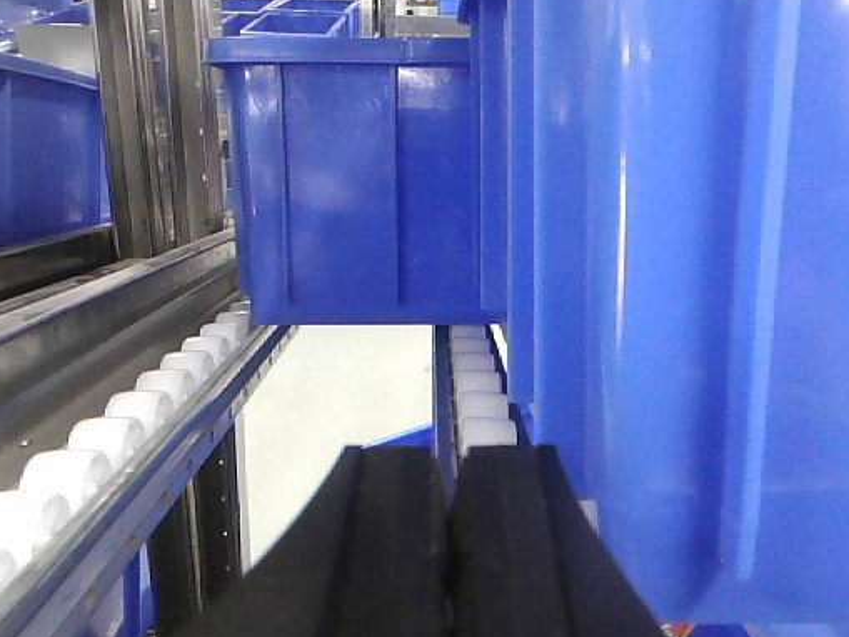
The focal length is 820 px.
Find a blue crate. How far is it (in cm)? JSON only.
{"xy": [359, 189], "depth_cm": 50.2}
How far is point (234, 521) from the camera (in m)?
0.96
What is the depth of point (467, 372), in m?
0.59
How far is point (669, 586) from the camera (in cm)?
18.9
